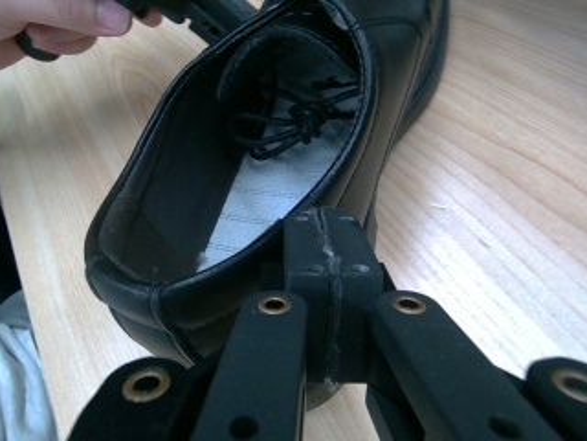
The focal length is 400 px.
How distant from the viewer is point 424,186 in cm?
19.4

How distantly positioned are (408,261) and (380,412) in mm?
114

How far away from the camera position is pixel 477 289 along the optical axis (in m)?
0.166

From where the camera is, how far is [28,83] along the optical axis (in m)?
0.351

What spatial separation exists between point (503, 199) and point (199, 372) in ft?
0.537

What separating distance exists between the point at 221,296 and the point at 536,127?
0.173 meters

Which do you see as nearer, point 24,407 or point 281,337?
point 281,337

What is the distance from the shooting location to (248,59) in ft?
0.621

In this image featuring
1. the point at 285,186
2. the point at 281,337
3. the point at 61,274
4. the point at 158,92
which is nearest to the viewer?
the point at 281,337

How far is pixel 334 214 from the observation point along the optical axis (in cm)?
11.3

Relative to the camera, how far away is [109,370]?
0.197 meters

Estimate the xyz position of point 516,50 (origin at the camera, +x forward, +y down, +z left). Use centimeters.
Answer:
(21.5, -9.1, -11.9)

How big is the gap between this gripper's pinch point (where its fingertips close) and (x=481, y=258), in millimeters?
94

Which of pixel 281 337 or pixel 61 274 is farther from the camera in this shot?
pixel 61 274

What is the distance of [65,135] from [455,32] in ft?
0.919

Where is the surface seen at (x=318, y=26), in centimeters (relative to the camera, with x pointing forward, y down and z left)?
(17.7, -8.6, -1.1)

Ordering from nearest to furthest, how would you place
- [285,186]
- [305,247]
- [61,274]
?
[305,247] < [285,186] < [61,274]

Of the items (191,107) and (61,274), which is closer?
(191,107)

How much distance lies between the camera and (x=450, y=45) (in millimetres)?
230

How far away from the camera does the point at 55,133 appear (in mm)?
303

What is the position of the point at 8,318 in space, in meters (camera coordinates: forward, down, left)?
(0.311, 0.079, 0.228)

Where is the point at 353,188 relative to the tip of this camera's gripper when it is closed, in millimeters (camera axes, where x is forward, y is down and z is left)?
(25, -20, -14)

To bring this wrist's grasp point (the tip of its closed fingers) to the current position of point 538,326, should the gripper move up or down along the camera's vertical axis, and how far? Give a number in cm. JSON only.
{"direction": "down", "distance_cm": 3.2}

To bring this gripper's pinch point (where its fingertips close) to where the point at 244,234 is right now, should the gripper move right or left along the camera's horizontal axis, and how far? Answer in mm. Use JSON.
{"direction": "left", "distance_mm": 32}

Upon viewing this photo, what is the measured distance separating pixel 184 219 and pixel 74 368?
9.9 centimetres

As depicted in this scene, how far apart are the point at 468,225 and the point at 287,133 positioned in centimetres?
10.0

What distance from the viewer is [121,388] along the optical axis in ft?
0.184
